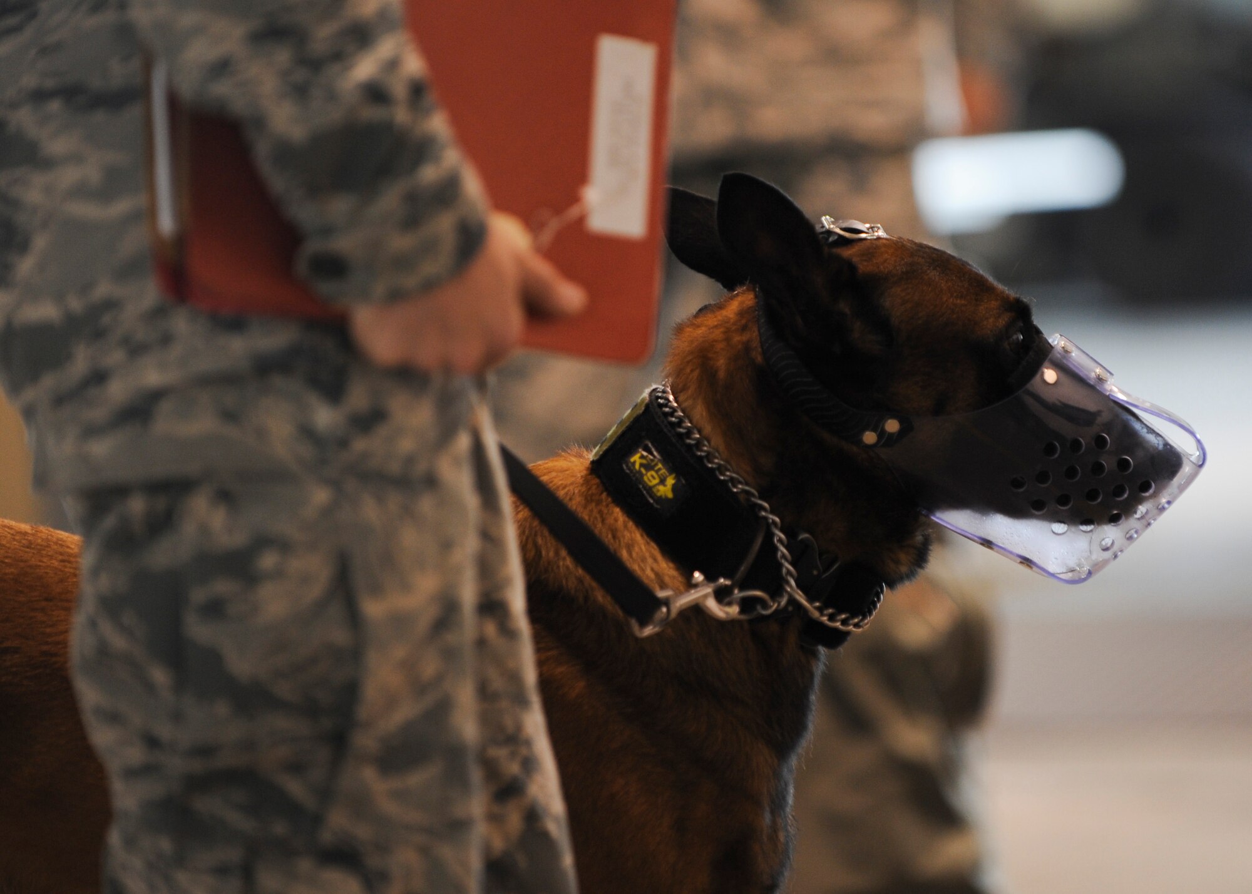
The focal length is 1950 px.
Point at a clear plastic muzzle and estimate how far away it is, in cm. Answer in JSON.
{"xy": [1051, 467], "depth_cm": 116.3}
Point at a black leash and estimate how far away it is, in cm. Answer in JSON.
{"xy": [582, 543], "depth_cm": 110.2}
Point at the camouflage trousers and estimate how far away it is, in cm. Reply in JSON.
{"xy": [320, 677], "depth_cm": 87.3}
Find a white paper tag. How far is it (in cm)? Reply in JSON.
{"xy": [622, 136], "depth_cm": 90.7}
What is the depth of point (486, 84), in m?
0.901
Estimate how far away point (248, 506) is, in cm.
85.5
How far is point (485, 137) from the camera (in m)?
0.901
